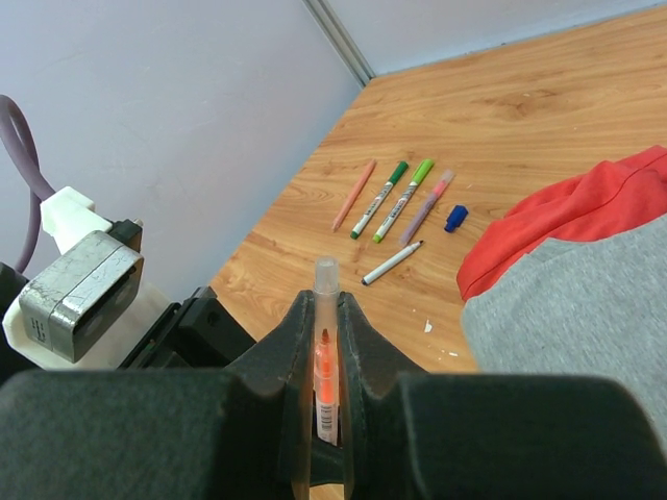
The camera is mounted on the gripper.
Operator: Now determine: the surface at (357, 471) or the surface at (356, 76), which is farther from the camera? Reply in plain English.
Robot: Of the surface at (357, 471) and the surface at (356, 76), the more remote from the camera is the surface at (356, 76).
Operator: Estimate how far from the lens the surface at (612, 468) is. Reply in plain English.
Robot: Along the camera's viewing axis, the surface at (612, 468) is 2.9 centimeters out.
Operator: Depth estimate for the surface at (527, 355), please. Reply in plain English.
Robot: The camera is separated from the surface at (527, 355) by 28.8 centimeters.
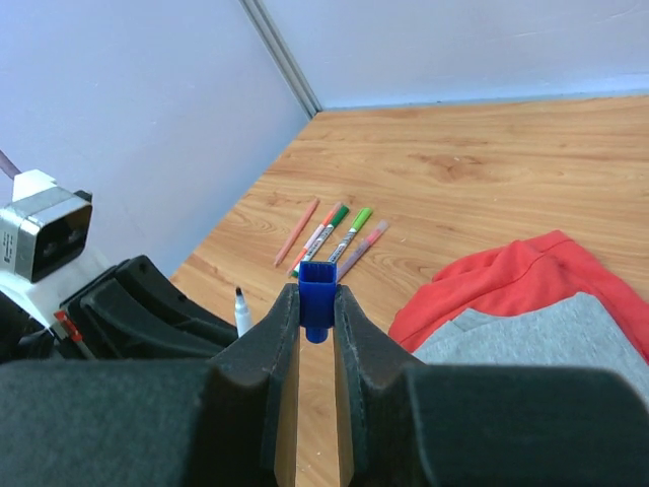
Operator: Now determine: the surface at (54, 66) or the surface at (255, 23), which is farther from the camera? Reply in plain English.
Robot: Of the surface at (54, 66) and the surface at (255, 23), the more remote from the camera is the surface at (255, 23).
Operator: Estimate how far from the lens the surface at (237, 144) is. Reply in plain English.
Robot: Along the camera's viewing axis, the surface at (237, 144) is 86.5 centimeters out.
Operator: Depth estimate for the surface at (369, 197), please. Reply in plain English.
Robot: The camera is separated from the surface at (369, 197) by 62.3 centimeters.
